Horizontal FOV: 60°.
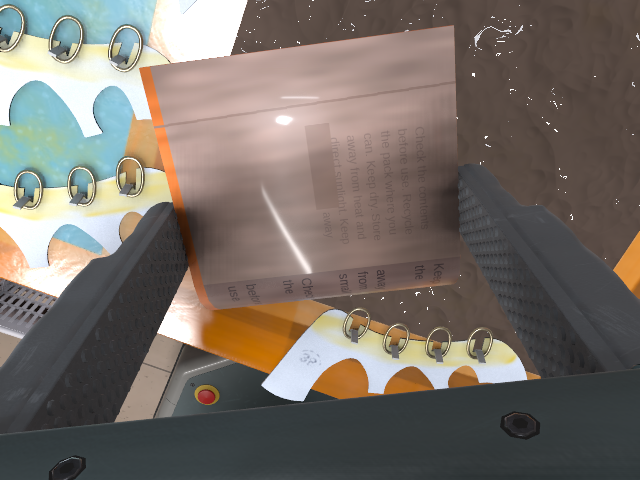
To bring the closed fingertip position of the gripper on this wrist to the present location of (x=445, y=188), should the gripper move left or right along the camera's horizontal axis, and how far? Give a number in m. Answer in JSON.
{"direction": "right", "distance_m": 0.044}

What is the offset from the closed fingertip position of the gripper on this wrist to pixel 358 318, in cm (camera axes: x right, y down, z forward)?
(3.0, 7.0, 22.5)

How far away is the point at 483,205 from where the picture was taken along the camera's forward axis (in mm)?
164

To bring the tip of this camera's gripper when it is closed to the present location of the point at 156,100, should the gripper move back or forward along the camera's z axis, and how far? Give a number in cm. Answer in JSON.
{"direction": "back", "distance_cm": 2.5}

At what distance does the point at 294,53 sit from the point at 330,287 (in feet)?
0.28

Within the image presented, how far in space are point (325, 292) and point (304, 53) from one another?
9.0cm

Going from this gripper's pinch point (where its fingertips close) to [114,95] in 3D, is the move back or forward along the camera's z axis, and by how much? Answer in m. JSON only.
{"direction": "forward", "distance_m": 0.156}

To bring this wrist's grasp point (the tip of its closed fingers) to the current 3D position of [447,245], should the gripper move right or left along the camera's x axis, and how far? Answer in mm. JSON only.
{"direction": "right", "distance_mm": 47}

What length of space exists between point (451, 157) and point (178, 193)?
0.10 metres

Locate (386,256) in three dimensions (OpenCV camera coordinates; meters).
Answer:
(0.024, 0.006, 0.206)

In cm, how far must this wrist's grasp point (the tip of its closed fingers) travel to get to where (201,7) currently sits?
20.1

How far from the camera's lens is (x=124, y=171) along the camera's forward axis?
385 millimetres

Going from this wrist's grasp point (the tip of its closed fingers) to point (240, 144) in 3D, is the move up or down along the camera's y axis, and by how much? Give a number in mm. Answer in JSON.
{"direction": "up", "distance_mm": 22}

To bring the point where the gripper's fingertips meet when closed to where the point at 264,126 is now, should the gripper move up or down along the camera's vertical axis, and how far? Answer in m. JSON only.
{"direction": "up", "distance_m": 0.028}

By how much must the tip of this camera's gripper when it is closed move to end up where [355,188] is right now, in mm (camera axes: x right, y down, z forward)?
(13, -8, -13)

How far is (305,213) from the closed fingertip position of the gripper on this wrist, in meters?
0.01

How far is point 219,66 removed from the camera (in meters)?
0.18

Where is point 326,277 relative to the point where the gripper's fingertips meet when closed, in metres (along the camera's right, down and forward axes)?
(0.003, 0.024, 0.002)

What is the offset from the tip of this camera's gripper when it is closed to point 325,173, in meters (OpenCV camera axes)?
(0.002, -0.013, -0.016)

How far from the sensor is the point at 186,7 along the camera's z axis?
13.36 inches
